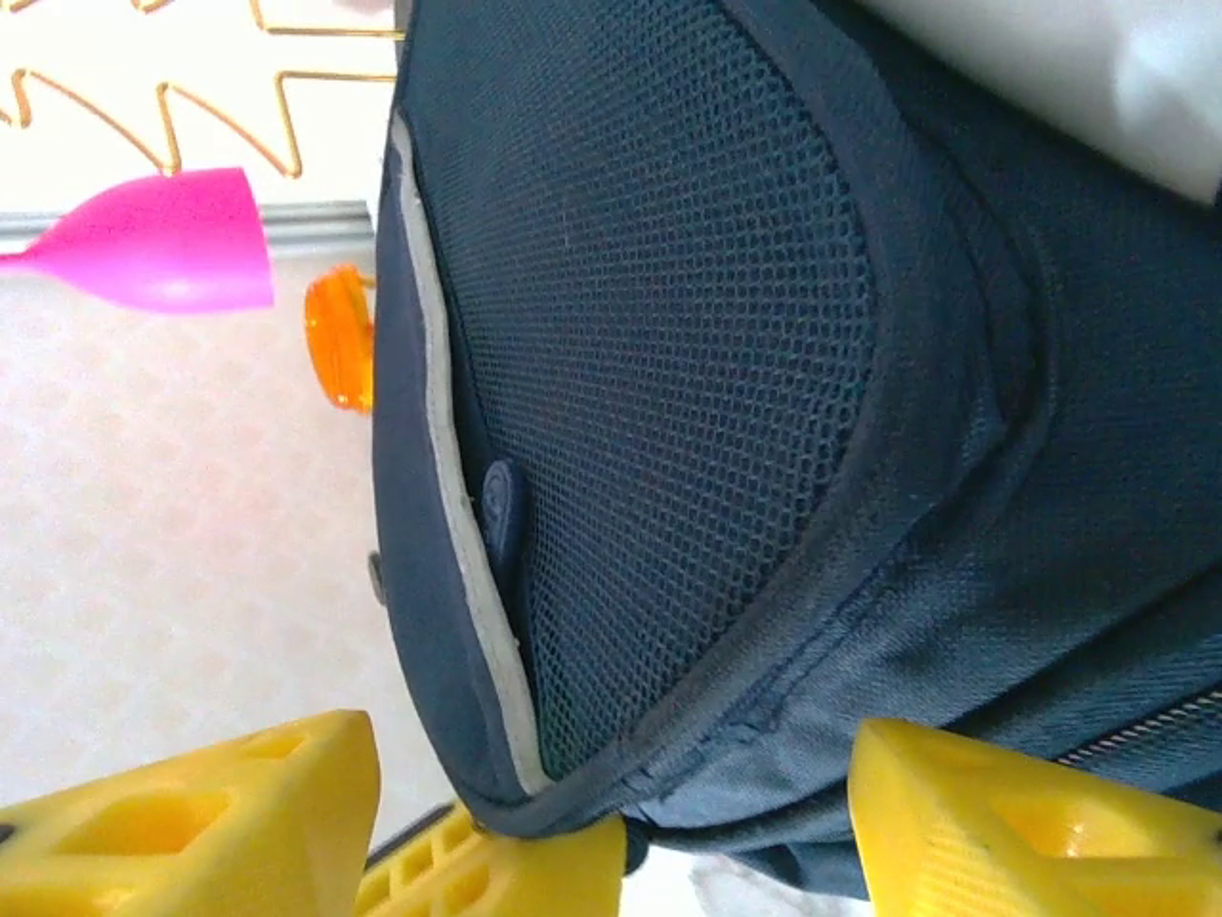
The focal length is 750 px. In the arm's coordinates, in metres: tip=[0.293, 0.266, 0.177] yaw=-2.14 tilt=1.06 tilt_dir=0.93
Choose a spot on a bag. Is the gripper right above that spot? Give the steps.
Bag: at (799, 383)
Where the gripper would land: (667, 734)
Error right in the image ≈ 0.000 m
Error up in the image ≈ 0.044 m
Image right, in the arm's axes = (cos(yaw), sin(yaw)) = (cos(-2.14), sin(-2.14)) = (-0.539, -0.842)
Image up, in the arm's axes = (-sin(yaw), cos(yaw)) = (0.842, -0.539)
Move = error right × image right + error up × image up = 0.000 × (-0.539, -0.842) + 0.044 × (0.842, -0.539) = (0.037, -0.024) m
Goal = tip + move = (0.293, 0.266) + (0.037, -0.024) = (0.330, 0.242) m
Length of the move = √(0.037² + (-0.024)²) = 0.044 m
Lined up (within 0.02 m)? 0.044 ≥ 0.02, so no
